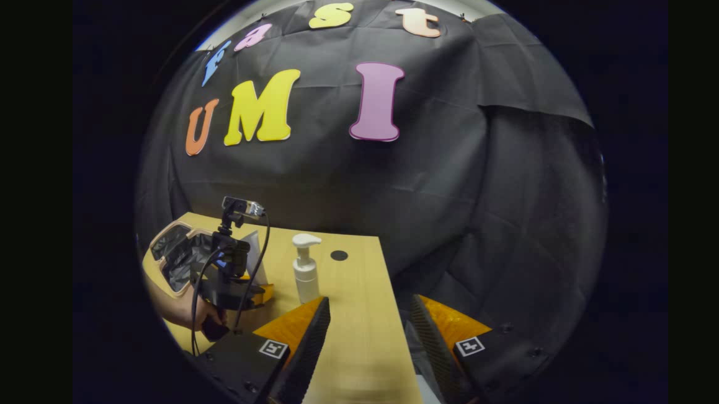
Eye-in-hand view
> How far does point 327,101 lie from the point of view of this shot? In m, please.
It's roughly 0.594m from the lens.
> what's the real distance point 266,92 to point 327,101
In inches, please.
Just about 10.5in.
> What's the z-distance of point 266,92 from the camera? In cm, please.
Roughly 58.0cm from the viewpoint.
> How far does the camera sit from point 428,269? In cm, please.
Roughly 88.7cm.
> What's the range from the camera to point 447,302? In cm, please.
Around 86.3cm.
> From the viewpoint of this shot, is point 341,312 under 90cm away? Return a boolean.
True
